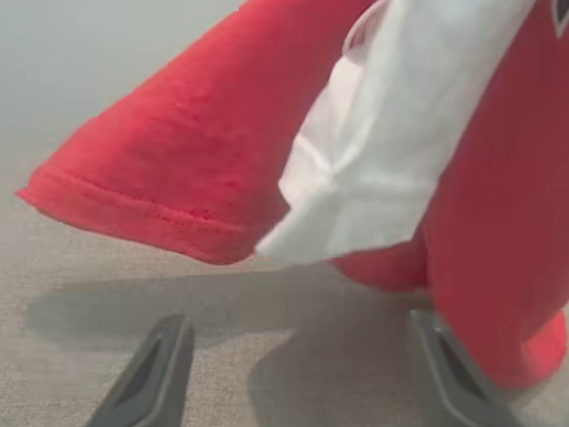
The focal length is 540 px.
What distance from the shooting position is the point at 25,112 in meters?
0.698

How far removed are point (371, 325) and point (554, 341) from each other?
88 mm

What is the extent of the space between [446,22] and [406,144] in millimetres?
24

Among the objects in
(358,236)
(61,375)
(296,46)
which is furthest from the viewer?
(61,375)

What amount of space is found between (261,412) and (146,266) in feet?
0.369

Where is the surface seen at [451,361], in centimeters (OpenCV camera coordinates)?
(2.7, 2.4, 8.7)

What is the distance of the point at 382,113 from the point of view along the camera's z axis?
107 mm

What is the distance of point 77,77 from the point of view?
2.228ft

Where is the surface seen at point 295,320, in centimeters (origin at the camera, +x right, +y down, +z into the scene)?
(0.6, 5.3, 26.7)

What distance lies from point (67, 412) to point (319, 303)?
0.128 metres

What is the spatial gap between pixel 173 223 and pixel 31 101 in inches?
22.08

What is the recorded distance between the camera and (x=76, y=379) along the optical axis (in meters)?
0.222

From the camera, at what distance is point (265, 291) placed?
0.936 ft

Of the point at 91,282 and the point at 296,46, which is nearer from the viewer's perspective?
the point at 296,46

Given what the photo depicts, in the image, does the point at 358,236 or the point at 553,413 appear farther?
the point at 553,413

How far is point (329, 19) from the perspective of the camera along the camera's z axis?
180 millimetres

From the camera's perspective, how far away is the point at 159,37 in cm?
66.3

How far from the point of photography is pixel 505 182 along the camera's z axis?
16.1 centimetres

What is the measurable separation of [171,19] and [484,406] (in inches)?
25.57

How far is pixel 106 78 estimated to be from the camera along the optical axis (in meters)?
0.683

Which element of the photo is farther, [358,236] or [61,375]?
[61,375]

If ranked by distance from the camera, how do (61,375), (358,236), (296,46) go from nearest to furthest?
(358,236)
(296,46)
(61,375)

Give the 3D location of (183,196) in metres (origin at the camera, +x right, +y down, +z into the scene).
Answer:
(-0.039, -0.006, 0.214)
